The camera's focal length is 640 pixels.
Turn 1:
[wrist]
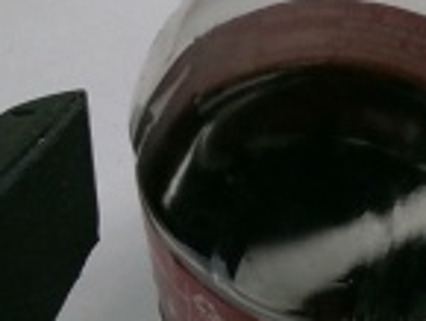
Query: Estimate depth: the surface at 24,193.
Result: 0.084 meters
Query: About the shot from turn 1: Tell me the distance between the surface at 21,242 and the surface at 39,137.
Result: 0.015 meters
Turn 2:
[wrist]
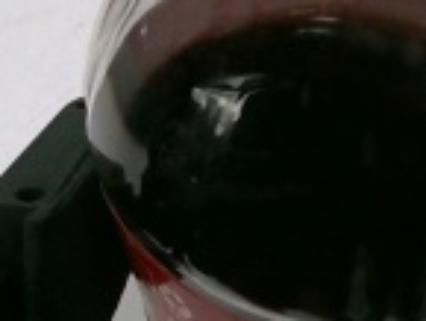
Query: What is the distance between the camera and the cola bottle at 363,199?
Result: 0.064 meters
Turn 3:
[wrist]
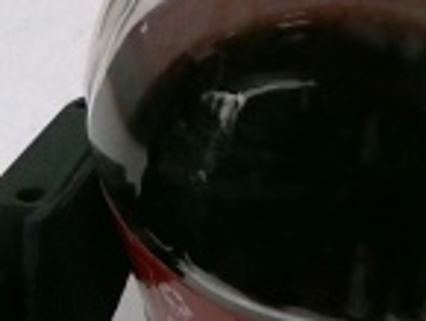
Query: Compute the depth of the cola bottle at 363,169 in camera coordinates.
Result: 0.063 meters
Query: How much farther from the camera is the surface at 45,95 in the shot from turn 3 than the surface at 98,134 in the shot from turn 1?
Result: 0.053 meters
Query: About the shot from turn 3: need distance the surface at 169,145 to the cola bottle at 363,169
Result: 0.021 meters
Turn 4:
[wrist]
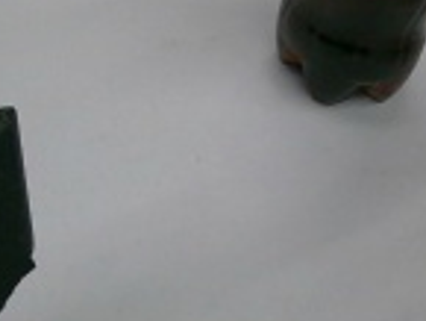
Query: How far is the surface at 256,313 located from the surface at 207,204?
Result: 0.044 meters
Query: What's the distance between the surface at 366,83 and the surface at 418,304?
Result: 0.090 meters
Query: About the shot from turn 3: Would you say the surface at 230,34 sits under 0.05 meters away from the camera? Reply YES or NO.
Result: NO
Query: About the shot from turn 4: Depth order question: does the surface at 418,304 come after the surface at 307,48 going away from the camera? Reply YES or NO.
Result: NO
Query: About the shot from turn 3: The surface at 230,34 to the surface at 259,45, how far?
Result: 0.004 meters
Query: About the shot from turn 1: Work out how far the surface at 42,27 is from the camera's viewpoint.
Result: 0.253 meters
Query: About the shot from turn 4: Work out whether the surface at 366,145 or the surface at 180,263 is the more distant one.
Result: The surface at 366,145
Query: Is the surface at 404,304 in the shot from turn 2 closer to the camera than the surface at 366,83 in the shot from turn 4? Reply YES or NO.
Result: YES
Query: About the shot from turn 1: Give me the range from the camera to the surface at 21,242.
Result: 0.083 meters
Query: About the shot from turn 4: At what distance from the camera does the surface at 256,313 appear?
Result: 0.206 meters
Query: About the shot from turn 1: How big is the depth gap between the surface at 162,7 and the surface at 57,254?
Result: 0.165 meters
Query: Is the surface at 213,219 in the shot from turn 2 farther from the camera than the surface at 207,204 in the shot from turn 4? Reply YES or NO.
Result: NO
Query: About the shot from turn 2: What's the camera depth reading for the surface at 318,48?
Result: 0.065 meters
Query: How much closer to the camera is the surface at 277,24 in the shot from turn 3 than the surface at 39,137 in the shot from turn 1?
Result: 0.024 meters
